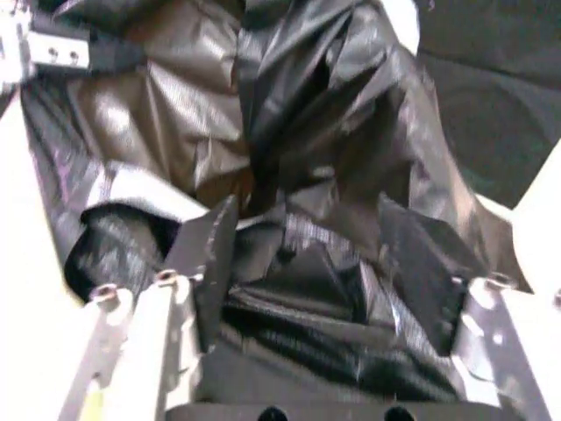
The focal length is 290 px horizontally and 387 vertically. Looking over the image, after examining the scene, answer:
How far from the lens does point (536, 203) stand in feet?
1.156
